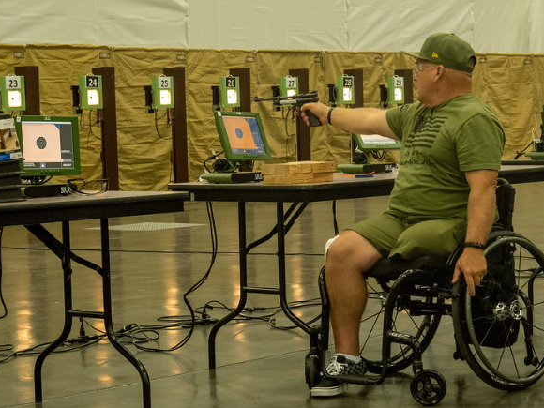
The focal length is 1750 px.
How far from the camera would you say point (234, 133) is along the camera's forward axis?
8.85m

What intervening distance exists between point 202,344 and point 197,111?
1540 centimetres

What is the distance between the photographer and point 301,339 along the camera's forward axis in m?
8.42

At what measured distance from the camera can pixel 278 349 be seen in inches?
315

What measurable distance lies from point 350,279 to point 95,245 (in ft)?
31.7

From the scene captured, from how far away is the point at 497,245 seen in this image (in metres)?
6.23

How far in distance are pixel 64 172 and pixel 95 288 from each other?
387 centimetres

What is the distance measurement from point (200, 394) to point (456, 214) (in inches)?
46.5

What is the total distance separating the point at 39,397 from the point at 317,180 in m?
1.77

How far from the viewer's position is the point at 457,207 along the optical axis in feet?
20.9

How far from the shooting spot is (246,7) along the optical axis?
80.1 ft

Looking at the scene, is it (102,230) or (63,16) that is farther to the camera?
(63,16)

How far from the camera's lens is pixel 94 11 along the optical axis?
22.0 m

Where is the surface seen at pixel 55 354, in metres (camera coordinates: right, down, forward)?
(-1.00, 0.69, 8.06)

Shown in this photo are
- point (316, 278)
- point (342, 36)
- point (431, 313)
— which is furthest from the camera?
point (342, 36)

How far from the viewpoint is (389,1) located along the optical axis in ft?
89.8

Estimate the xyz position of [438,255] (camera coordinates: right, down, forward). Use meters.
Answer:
(0.59, 0.18, 6.22)

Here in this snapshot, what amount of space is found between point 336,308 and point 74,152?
194cm

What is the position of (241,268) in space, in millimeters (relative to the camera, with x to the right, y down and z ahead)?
(-139, 295, 7975)

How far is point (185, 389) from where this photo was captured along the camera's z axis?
6745 mm

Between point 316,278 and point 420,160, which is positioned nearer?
point 420,160

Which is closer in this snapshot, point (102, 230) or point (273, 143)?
point (102, 230)

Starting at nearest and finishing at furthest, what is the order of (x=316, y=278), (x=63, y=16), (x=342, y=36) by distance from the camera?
(x=316, y=278), (x=63, y=16), (x=342, y=36)
